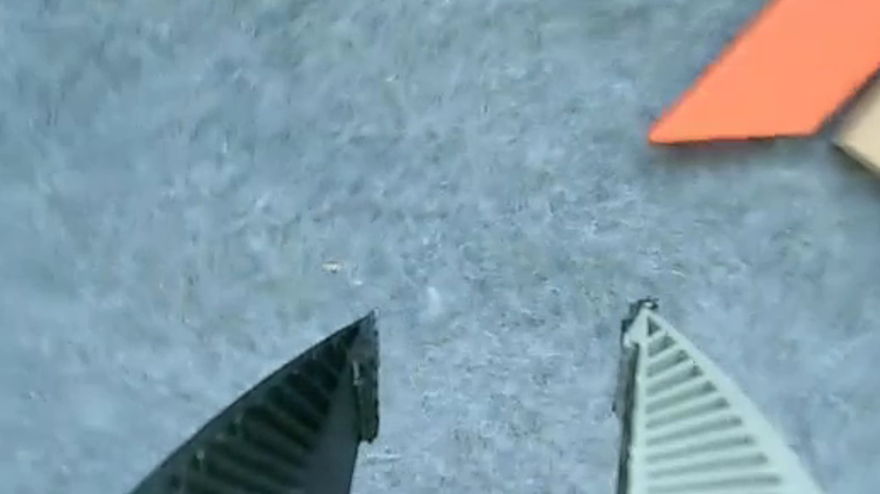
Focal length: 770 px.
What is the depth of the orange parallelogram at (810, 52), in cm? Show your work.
True size ≈ 2.6 cm
Opposite edges: (766, 6), (851, 94)
Size in pixels = sqrt((851 - 766)^2 + (94 - 6)^2) = 122 px
Distance = focal length * true size / size in pixels = 770 * 2.6 / 122 = 16.4 cm
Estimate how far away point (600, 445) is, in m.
0.197
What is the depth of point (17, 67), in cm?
19.8
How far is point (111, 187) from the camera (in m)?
0.201
